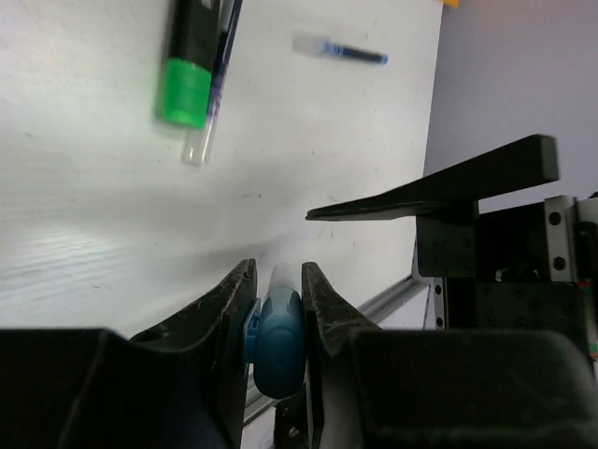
pixel (x=108, y=123) depth - 19 centimeters.
farther from camera (pixel (x=447, y=202) vs the thin purple pen at (x=213, y=84)) - The thin purple pen at (x=213, y=84).
farther of pixel (x=131, y=258) and pixel (x=422, y=115) - Pixel (x=422, y=115).
spatial distance the thin purple pen at (x=213, y=84) to pixel (x=422, y=115) - 37 centimeters.
range to pixel (x=201, y=185) - 24 centimeters.
farther from camera (pixel (x=153, y=84) vs pixel (x=297, y=191)) - Pixel (x=297, y=191).
